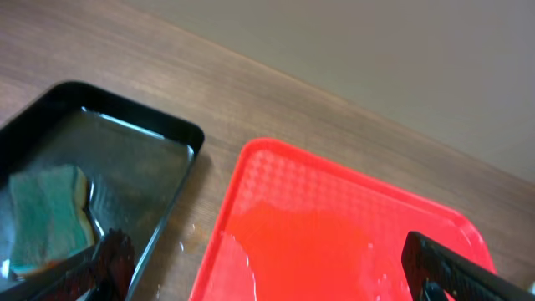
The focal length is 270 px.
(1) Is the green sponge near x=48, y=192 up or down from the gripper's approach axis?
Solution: down
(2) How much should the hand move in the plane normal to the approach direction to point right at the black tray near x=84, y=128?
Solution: left: 0.228 meters / down: 0.050 meters
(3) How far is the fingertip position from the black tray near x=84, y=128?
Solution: ~0.336 meters
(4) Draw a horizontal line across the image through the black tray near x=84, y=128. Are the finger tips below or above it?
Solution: below
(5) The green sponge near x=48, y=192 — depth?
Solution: ~0.253 meters
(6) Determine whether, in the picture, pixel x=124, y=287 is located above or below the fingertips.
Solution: below
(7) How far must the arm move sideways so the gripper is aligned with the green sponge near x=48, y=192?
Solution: left: 0.206 meters
